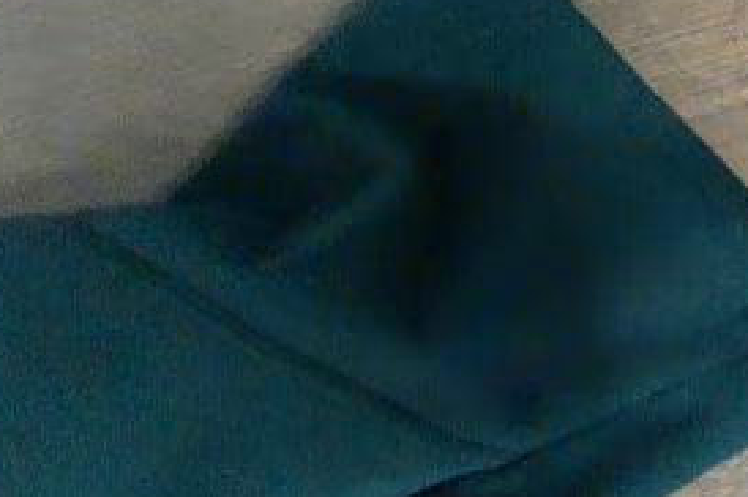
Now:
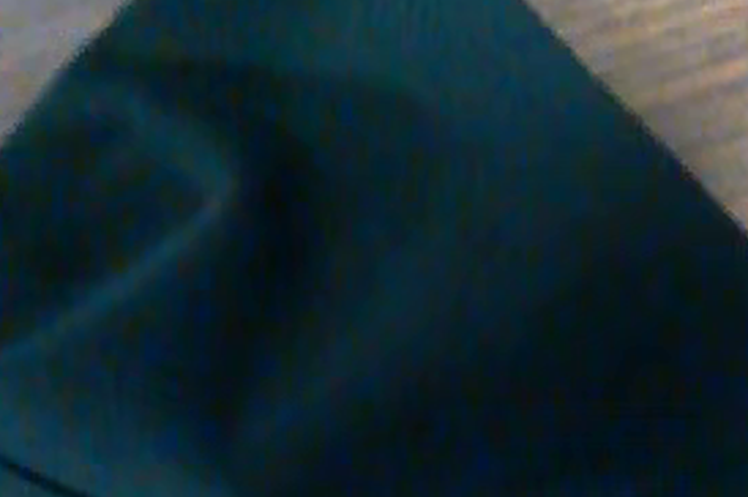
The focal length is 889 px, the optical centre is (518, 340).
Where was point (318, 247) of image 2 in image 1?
[454, 210]
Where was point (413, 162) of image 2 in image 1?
[524, 151]
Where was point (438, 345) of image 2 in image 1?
[540, 279]
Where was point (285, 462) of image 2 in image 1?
[428, 362]
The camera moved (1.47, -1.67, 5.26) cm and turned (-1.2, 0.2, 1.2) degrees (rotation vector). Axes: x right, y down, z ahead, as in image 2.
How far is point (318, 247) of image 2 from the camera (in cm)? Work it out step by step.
In image 1: (454, 210)
Lens distortion: small
Without the rotation = (454, 210) rotated by (1.2, -0.2, -1.2) degrees = (448, 192)
Disparity in x = 448 - 318 = 130 px
Pixels from centre = 448 - 518 = -70 px
Depth = (focal length * move right - pixels from centre * move ahead) / disparity = (889 * 1.47 - (-70) * 5.26) / 130 = (1306.83 - (-368.2)) / 130 = 1675.03 / 130 = 12.9 cm
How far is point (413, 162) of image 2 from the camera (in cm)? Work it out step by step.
In image 1: (524, 151)
Lens distortion: small
Without the rotation = (524, 151) rotated by (1.2, -0.2, -1.2) degrees = (517, 131)
Disparity in x = 517 - 413 = 104 px
Pixels from centre = 517 - 518 = -1 px
Depth = (focal length * move right - pixels from centre * move ahead) / disparity = (889 * 1.47 - (-1) * 5.26) / 104 = (1306.83 - (-5.26)) / 104 = 1312.09 / 104 = 12.6 cm
